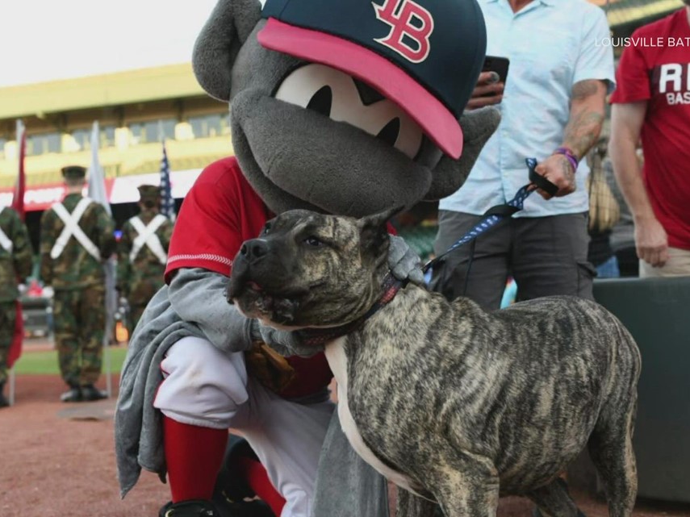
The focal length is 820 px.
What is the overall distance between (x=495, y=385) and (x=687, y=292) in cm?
143

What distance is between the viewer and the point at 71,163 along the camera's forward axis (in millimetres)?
27887

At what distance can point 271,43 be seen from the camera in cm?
223

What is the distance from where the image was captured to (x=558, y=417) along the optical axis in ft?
6.97

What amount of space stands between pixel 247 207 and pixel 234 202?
0.05 metres

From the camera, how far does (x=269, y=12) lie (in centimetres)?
244

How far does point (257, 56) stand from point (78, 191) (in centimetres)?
683

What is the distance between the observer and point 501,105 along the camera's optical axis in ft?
10.2

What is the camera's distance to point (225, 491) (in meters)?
3.15

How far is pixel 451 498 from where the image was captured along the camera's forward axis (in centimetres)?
191

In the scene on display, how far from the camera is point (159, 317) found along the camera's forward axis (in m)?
2.66

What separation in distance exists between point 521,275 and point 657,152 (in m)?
1.02

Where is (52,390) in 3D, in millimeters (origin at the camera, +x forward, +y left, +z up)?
(9419, 3394, -1537)

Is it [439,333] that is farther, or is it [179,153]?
[179,153]

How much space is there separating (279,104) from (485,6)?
4.14 ft

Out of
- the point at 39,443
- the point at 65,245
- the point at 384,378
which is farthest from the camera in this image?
the point at 65,245

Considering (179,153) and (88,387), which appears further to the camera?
(179,153)

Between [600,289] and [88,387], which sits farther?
[88,387]

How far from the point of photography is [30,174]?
29.4 m

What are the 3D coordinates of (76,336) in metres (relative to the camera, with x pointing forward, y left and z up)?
(8.28, 2.74, -0.80)

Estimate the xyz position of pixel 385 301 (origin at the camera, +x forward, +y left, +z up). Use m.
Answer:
(1.99, -0.10, -0.10)

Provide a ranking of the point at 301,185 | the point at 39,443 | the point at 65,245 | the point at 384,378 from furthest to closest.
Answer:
the point at 65,245 > the point at 39,443 > the point at 301,185 > the point at 384,378

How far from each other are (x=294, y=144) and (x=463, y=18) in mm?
622
